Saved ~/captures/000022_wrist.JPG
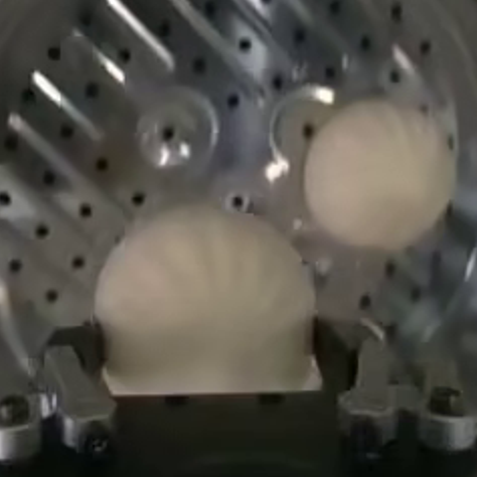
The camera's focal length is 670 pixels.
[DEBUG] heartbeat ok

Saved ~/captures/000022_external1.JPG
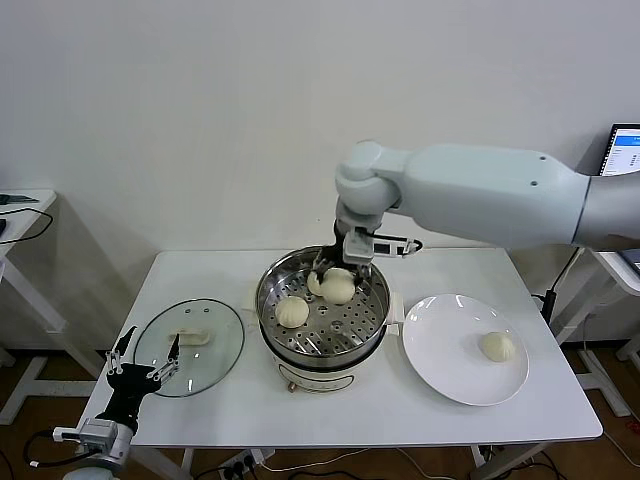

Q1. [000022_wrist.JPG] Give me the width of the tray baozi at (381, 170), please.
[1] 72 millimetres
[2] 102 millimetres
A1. 1

